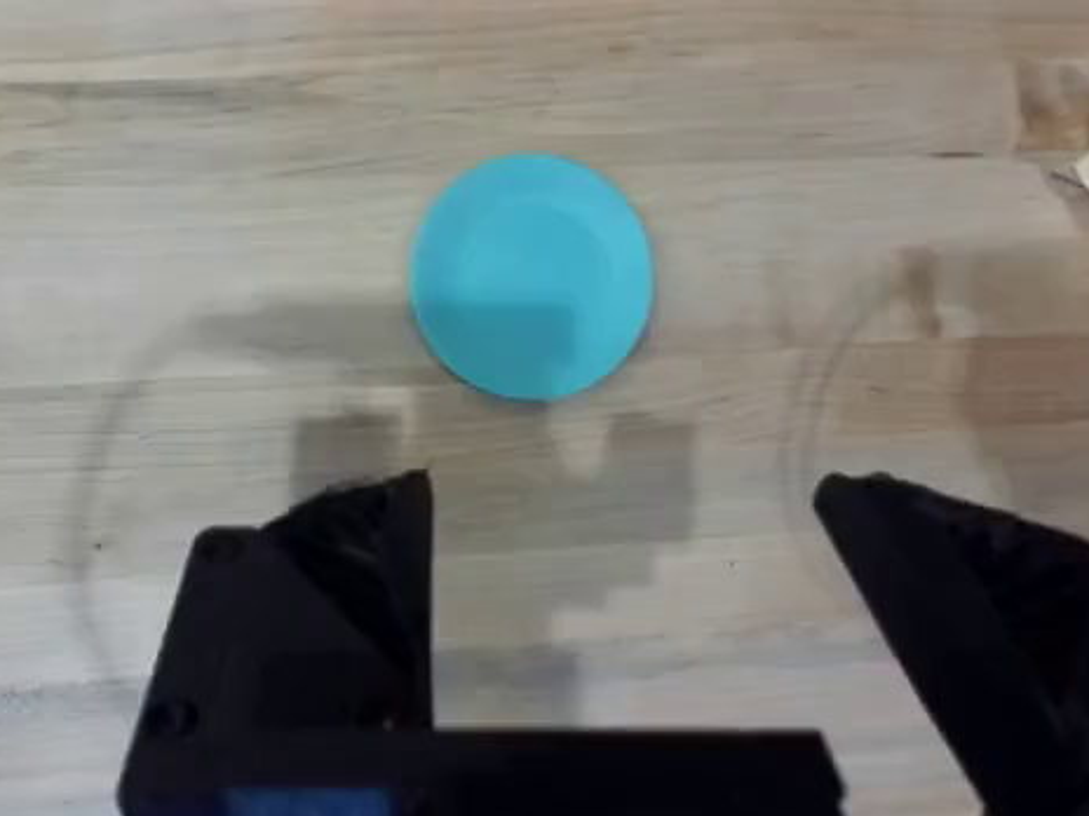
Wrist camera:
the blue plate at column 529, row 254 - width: 0.114 m
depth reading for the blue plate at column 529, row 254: 0.404 m
